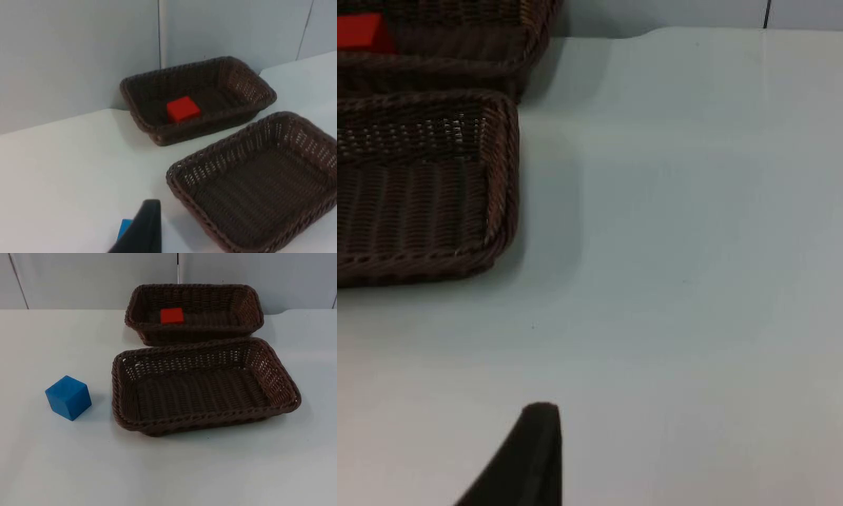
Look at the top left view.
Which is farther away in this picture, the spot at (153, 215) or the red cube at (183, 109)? the red cube at (183, 109)
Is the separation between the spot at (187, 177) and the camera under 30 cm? nope
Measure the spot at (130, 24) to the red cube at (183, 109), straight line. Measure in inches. approx. 7.6 in
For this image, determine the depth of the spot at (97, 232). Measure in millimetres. approx. 496 mm
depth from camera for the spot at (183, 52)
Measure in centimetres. approx. 72.1 cm
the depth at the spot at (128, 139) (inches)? approx. 25.8 in
